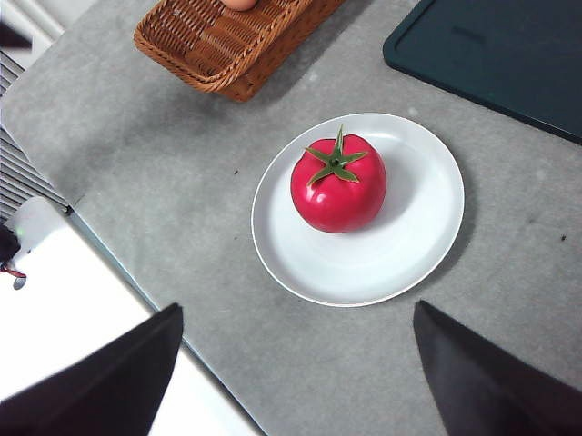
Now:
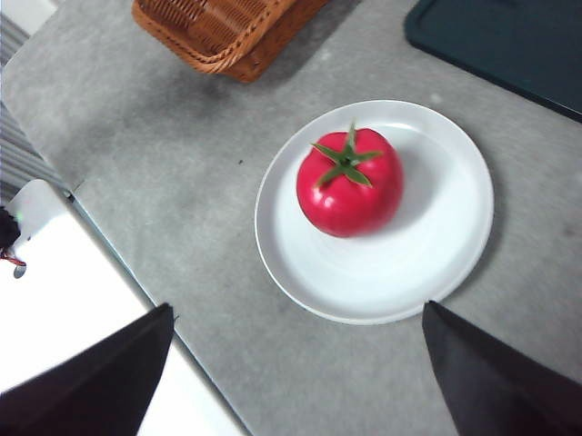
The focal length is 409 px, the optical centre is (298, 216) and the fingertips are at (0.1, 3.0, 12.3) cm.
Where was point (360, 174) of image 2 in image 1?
[348, 172]
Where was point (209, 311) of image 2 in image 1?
[209, 308]
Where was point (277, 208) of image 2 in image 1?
[272, 211]
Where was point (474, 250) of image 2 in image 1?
[450, 239]
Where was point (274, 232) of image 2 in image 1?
[269, 233]
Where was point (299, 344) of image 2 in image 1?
[294, 332]
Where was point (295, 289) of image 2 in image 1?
[289, 281]
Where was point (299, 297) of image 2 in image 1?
[294, 288]
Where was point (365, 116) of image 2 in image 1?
[350, 128]
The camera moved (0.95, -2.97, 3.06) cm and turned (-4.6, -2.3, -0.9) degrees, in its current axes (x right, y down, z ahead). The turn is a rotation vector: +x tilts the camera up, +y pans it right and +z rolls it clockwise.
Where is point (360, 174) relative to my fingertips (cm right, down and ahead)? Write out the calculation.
Match in image 1: (348, 172)
Lens distortion: small
Corrected for the turn = (348, 172) rotated by (4.6, 2.3, 0.9) degrees = (366, 139)
Shift in y = 139 - 174 = -35 px
Pixels from centre = 139 - 216 = -77 px
Depth = (focal length · move down - pixels from centre · move ahead) / shift = (409 · (-2.97) - (-77) · 3.06) / (-35) = (-1214.73 - (-235.62)) / (-35) = -979.11 / (-35) = 28.0 cm
Right of the camera = (x - centre x) · depth / focal length = (360 - 298) · 28.0 / 409 = 4.2 cm
Down from the camera = (y - centre y) · depth / focal length = (174 - 216) · 28.0 / 409 = -2.9 cm
Offset = (right, down, depth) - fingertips = (4.2, -2.9, 28.0) - (0.1, 3.0, 12.3) = (4.1, -5.9, 15.7) cm
Between the fingers? no
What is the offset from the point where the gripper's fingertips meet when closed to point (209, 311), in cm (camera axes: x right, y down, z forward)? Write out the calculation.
Match in image 1: (209, 308)
Lens distortion: small
Corrected for the turn = (209, 308) rotated by (4.6, 2.3, 0.9) degrees = (226, 272)
Shift in y = 272 - 311 = -39 px
Pixels from centre = 272 - 216 = 56 px
Depth = (focal length · move down - pixels from centre · move ahead) / shift = (409 · (-2.97) - 56 · 3.06) / (-39) = (-1214.73 - 171.36) / (-39) = -1386.09 / (-39) = 35.5 cm
Right of the camera ≈ -7.6 cm
Down from the camera ≈ 8.1 cm
Offset = (right, down, depth) - fingertips = (-7.6, 8.1, 35.5) - (0.1, 3.0, 12.3) = (-7.7, 5.1, 23.2) cm
Between the fingers? no
